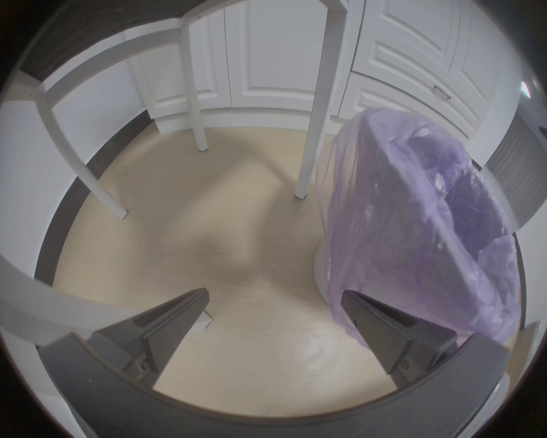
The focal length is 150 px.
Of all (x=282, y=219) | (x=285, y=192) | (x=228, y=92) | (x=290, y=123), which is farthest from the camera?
(x=290, y=123)

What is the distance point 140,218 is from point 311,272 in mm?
435

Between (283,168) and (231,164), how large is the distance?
15.1 cm

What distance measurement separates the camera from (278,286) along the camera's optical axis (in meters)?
0.245

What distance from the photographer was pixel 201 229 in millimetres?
297

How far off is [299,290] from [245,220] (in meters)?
0.176

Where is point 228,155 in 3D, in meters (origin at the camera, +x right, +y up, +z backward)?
(-0.141, 0.203, -0.435)

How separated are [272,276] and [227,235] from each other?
12.2 centimetres

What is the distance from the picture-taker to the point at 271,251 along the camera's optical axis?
0.279m

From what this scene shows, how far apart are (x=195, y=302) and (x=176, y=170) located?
0.459m

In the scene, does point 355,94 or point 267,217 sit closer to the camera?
point 267,217

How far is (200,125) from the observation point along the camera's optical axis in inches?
14.90

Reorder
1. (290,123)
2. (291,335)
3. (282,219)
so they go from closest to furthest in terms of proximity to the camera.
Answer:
(291,335) → (282,219) → (290,123)

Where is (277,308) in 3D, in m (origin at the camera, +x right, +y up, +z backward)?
(0.007, -0.150, -0.226)

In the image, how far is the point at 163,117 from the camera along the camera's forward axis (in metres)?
0.480

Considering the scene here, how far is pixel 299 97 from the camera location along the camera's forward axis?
16.66 inches

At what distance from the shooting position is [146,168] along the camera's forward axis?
40.8 cm

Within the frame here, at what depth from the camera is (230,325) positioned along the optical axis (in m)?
0.207

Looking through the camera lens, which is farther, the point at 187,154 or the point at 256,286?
the point at 187,154

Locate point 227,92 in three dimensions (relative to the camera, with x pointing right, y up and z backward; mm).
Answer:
(-164, 456, -413)

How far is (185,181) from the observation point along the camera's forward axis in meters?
0.372

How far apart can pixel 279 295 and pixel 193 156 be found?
479 millimetres

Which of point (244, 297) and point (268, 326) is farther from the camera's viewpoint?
point (244, 297)
